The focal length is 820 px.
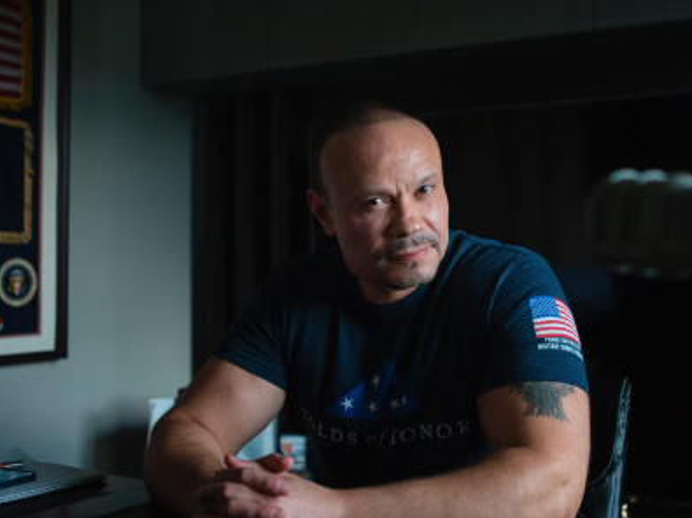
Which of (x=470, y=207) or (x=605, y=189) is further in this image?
(x=470, y=207)

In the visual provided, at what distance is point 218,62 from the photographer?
3.10 meters

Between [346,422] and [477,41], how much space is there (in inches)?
60.9

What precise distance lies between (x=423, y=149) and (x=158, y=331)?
2.10 m

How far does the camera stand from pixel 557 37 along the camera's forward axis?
2474 millimetres

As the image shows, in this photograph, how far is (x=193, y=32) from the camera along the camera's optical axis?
3.17m

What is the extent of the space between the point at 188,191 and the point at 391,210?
2.13m

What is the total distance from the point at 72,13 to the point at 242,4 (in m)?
0.60

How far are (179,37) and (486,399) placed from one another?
2356 millimetres

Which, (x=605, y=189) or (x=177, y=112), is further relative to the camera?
(x=177, y=112)

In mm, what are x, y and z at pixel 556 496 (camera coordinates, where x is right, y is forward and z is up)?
(295, 1132, -333)

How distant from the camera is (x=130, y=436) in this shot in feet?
10.6

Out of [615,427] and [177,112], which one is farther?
[177,112]

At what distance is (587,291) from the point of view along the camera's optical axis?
8.63 ft

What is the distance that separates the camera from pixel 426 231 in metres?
1.49

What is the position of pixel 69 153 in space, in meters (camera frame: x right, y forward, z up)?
(-0.97, 2.95, 0.37)

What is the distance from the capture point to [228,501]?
1058mm

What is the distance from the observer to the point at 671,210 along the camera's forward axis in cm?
47

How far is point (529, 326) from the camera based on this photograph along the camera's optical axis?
1335 mm

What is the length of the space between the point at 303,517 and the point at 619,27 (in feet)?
6.16

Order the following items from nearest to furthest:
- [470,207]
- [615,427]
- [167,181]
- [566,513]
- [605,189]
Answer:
[605,189]
[566,513]
[615,427]
[470,207]
[167,181]

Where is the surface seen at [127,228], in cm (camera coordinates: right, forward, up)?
(-84, 321, 12)

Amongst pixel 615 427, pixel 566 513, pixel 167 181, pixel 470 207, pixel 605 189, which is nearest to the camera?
pixel 605 189
